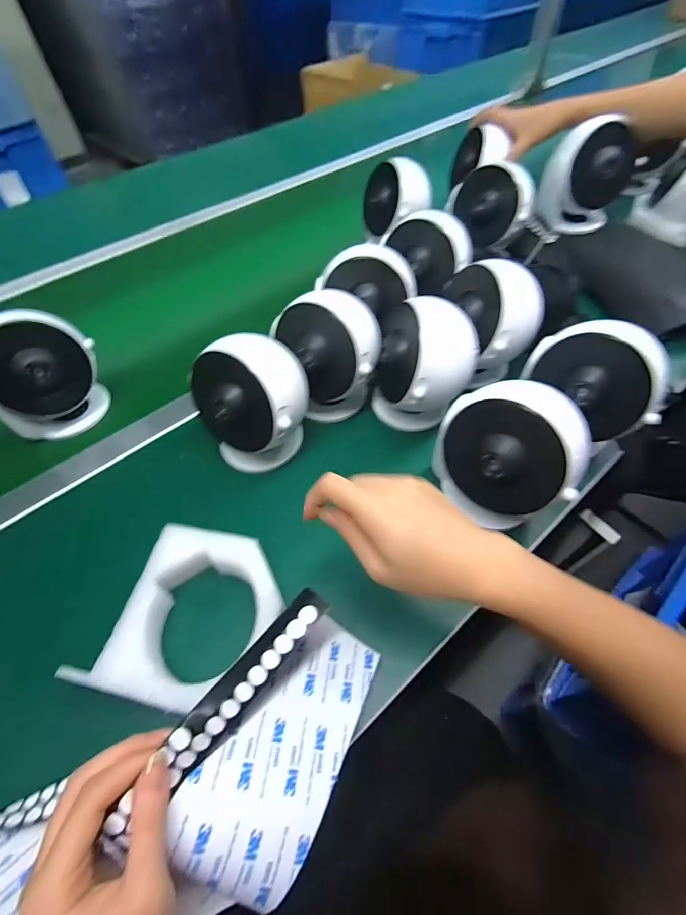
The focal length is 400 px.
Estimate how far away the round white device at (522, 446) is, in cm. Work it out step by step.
Endpoints: (433, 455), (591, 455)
Actual size: about 13.2 cm
Size in pixels = 591 - 433 = 158 px
Distance = focal length * actual size / size in pixels = 400 * 13.2 / 158 = 33.4 cm
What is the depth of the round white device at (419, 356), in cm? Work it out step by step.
Endpoints: (423, 296), (423, 431)
Actual size: about 13.3 cm
Size in pixels = 431 - 296 = 135 px
Distance = focal length * actual size / size in pixels = 400 * 13.3 / 135 = 39.4 cm
